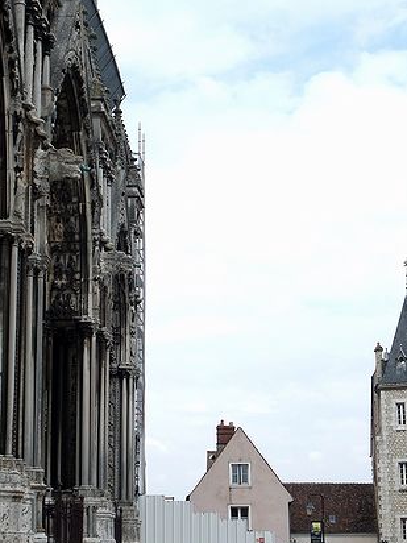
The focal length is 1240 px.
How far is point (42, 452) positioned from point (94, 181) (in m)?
6.30

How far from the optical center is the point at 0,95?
20261 millimetres

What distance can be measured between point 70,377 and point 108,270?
3.04 meters

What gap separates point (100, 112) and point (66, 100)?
2.96 meters

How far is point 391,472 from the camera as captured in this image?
64339 millimetres

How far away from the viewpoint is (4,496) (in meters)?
19.2

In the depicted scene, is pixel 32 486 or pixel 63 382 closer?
pixel 32 486

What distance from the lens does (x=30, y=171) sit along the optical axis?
2148cm

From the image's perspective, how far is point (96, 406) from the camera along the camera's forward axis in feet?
95.3

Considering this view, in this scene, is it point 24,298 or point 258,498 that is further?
point 258,498

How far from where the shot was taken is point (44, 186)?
21.9m

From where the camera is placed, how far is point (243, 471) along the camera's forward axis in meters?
57.0

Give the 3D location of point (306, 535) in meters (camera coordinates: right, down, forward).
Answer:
(5.29, 13.60, 63.79)

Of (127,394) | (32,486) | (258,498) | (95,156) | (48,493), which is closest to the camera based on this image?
(32,486)

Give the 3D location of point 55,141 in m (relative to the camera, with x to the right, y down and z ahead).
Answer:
(-3.24, -2.85, 27.12)

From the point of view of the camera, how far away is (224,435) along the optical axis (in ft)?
199

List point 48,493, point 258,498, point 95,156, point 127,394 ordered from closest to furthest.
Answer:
point 48,493 → point 95,156 → point 127,394 → point 258,498

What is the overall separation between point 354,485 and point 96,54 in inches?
1596

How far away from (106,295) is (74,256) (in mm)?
2382

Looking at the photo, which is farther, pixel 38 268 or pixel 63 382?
pixel 63 382

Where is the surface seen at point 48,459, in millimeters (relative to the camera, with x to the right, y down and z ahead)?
(-3454, 4170, 27524)

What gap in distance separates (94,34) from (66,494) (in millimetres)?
10572

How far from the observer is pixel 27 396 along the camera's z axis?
20.5 metres
